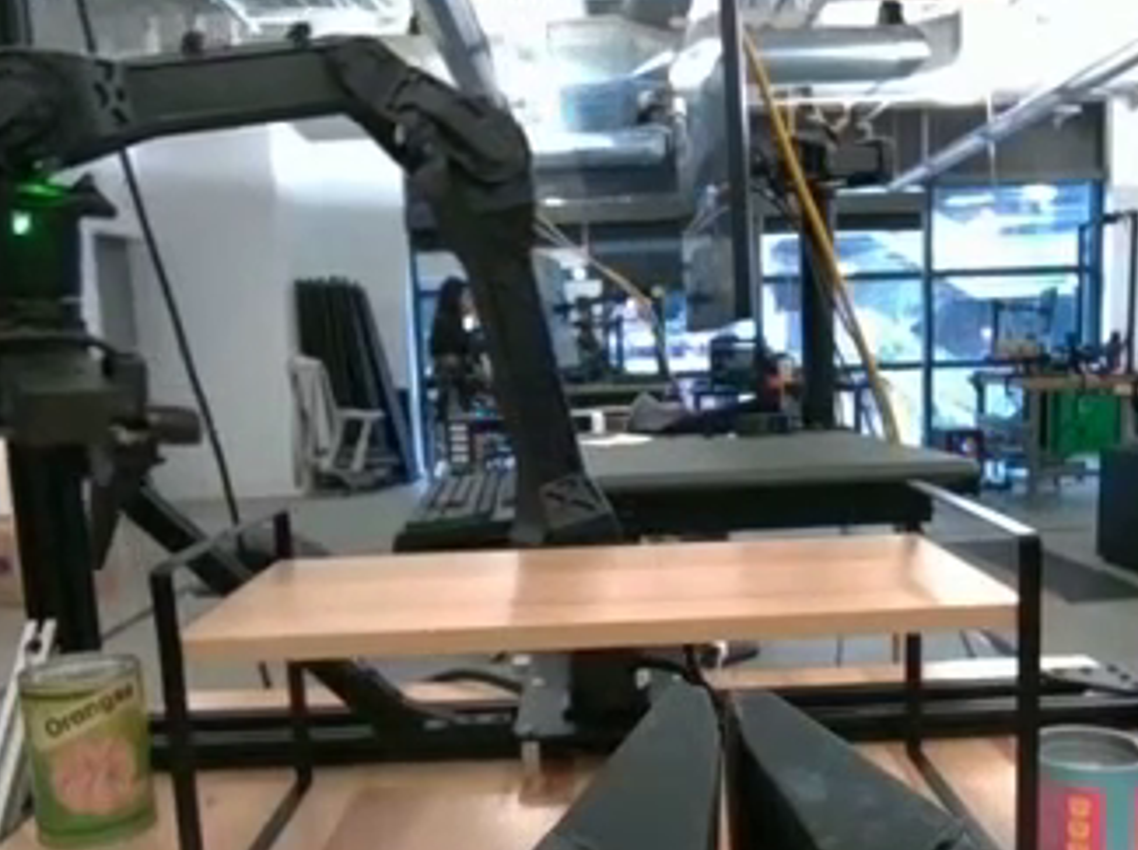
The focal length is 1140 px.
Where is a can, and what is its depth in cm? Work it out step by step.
Location: (82, 690)
Opposite edges: (77, 654), (100, 841)
Apparent span = √((100 − 77)² + (841 − 654)²) = 188 px
Actual span ≈ 11.0 cm
Depth = focal length × actual span / apparent span = 1140 × 11.0 / 188 = 66.7 cm
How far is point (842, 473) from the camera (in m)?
1.127
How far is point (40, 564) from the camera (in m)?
0.744
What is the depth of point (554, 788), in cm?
71.3
